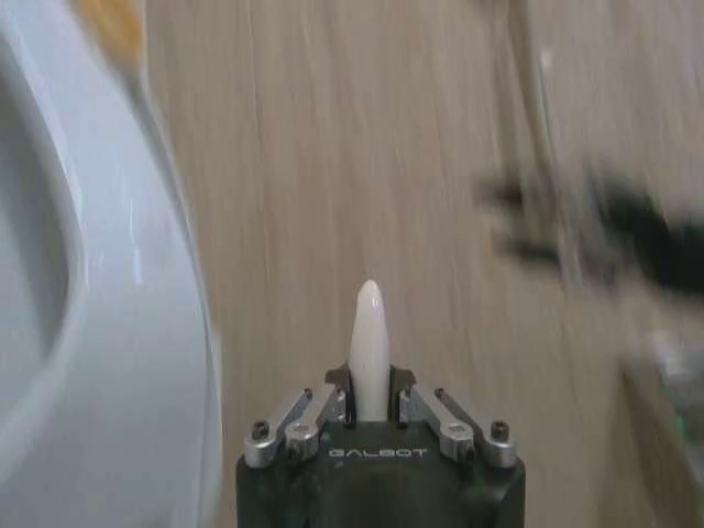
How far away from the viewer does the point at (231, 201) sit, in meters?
0.547 meters

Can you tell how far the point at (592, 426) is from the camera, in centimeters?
38.1 centimeters

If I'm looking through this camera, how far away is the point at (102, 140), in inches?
9.0 inches

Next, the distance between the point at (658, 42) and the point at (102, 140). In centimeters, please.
57.7 centimeters

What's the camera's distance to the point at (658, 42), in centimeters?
42.1 centimeters

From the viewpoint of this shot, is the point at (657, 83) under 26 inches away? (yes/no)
yes

